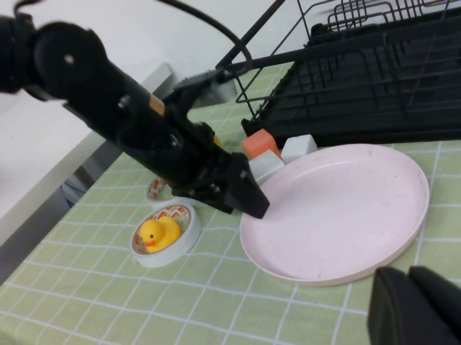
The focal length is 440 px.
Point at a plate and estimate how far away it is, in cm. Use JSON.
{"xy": [349, 204], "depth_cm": 44.7}
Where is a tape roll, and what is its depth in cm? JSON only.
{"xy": [183, 213], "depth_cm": 54.3}
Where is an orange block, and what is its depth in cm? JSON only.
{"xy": [261, 141], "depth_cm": 53.7}
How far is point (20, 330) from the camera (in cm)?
52.4
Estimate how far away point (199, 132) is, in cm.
40.6
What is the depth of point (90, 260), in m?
0.57
